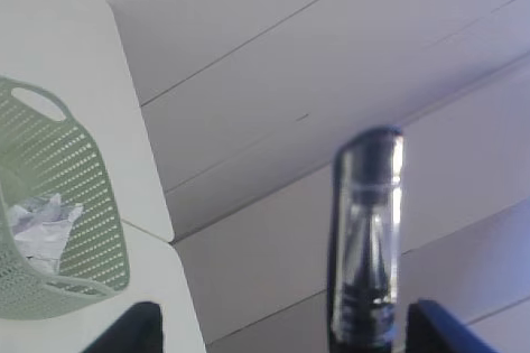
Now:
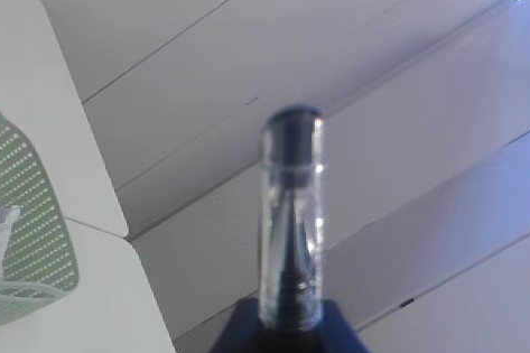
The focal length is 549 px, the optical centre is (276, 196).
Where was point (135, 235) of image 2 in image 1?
[177, 239]
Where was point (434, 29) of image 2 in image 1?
[491, 60]
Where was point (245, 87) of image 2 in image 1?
[296, 104]
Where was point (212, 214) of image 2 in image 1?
[251, 226]
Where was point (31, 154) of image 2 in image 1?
[95, 154]
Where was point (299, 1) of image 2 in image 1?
[358, 23]
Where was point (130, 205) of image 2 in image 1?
[173, 210]
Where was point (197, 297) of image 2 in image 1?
[229, 307]
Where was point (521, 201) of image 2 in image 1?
out of view
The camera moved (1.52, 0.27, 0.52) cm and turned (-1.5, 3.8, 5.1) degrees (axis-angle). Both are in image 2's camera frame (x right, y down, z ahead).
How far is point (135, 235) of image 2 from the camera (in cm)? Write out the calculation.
In image 1: (177, 239)
Lens distortion: small
Corrected for the turn = (177, 239) rotated by (1.5, -3.8, -5.1) degrees = (143, 235)
Parallax in x = 143 - 135 = 8 px, too small to triangulate
Estimated depth ~ 207.0 cm
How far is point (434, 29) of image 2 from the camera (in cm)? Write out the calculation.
In image 1: (491, 60)
Lens distortion: small
Corrected for the turn = (491, 60) rotated by (1.5, -3.8, -5.1) degrees = (438, 31)
Parallax in x = 438 - 434 = 4 px, too small to triangulate
Estimated depth ~ 182.2 cm
